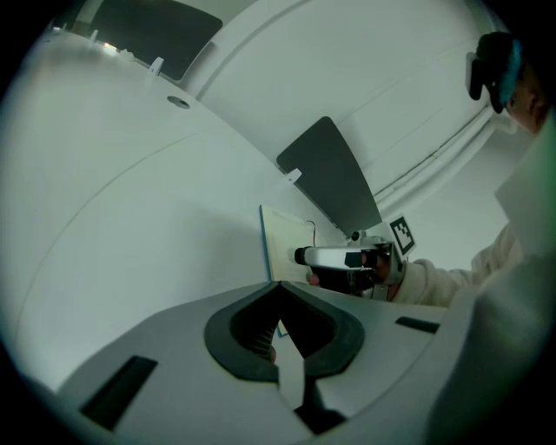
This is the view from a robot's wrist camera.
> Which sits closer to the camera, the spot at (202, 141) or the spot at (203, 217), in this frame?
the spot at (203, 217)
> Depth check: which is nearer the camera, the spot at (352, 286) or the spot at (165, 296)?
the spot at (165, 296)
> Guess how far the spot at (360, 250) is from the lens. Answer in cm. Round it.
approximately 16 centimeters
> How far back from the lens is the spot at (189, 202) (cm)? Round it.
approximately 16 centimeters
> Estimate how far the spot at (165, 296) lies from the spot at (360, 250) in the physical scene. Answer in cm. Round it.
approximately 23 centimeters
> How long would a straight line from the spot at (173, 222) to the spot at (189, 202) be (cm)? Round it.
approximately 4 centimeters
